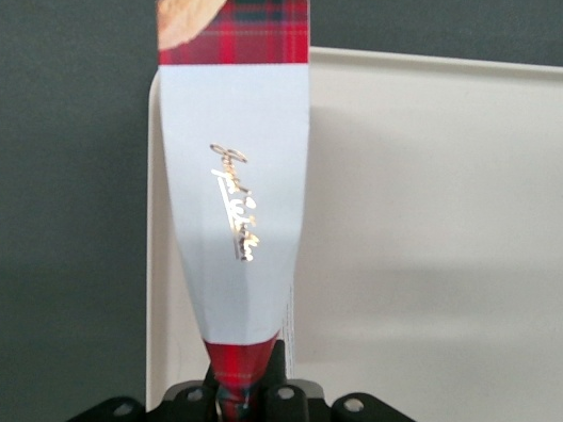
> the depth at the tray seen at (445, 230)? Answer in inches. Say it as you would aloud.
ten inches
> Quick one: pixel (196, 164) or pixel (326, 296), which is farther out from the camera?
pixel (326, 296)
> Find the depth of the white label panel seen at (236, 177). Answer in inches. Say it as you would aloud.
four inches
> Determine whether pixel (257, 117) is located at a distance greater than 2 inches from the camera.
yes
